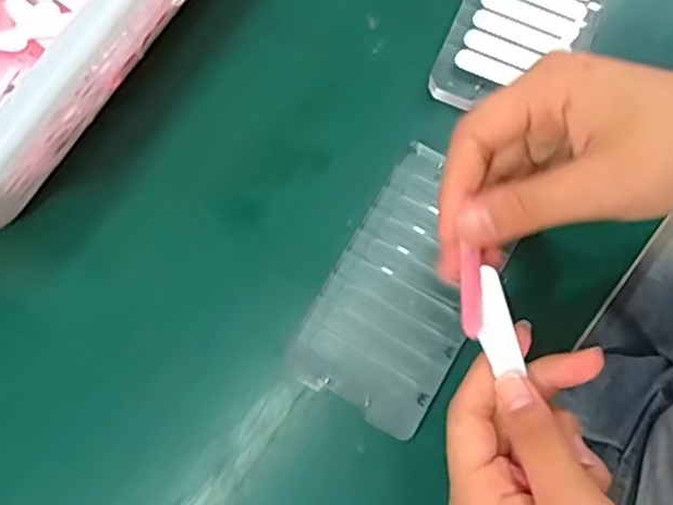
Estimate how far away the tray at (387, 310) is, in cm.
30.5
